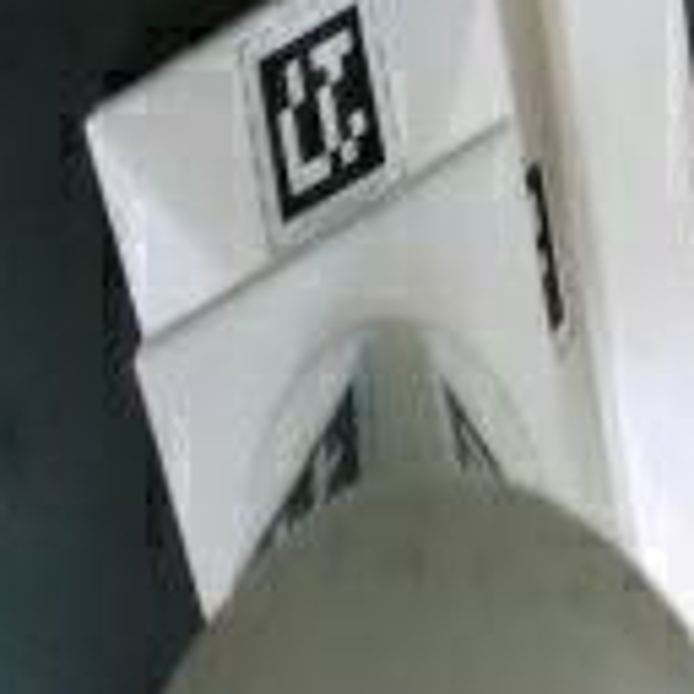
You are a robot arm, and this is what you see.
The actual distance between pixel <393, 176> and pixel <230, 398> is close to 2 in.
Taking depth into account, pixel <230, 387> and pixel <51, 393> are 3 in apart.
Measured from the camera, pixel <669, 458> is 6 in away.
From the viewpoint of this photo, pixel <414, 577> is 2 in away.
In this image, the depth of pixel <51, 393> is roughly 7 in.
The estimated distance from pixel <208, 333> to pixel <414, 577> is 3 in.
